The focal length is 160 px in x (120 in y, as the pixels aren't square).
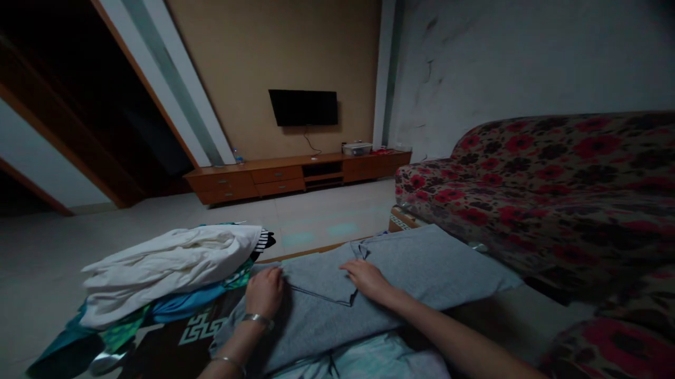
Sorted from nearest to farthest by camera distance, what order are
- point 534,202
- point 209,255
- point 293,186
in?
1. point 209,255
2. point 534,202
3. point 293,186

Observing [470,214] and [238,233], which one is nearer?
[238,233]

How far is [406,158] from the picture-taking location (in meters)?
2.395

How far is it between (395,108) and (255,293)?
271.0 centimetres

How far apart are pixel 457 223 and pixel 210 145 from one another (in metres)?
2.300

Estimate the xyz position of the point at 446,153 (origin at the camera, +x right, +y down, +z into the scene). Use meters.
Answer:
(1.219, -0.638, 1.883)

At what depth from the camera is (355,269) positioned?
37.7cm

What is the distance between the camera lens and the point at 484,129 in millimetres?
1238

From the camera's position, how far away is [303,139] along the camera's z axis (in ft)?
6.718

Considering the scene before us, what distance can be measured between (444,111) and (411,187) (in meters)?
1.319

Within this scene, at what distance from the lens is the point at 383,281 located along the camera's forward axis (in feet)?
1.101

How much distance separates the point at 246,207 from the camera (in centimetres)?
189.7

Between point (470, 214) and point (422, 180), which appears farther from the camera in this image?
point (422, 180)

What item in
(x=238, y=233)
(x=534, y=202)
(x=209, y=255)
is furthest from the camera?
(x=534, y=202)

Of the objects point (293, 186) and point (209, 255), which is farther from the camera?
point (293, 186)

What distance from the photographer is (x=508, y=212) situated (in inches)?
31.44

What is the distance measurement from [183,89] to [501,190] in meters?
2.559

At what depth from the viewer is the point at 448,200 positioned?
1003mm

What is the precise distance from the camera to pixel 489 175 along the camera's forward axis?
48.87 inches

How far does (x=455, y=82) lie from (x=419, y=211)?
162.1 centimetres

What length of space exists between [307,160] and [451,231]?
1703mm

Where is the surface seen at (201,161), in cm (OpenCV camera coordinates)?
(-148.3, -47.5, 175.3)

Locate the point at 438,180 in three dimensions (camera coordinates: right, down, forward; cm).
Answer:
(73.2, -14.6, 122.7)
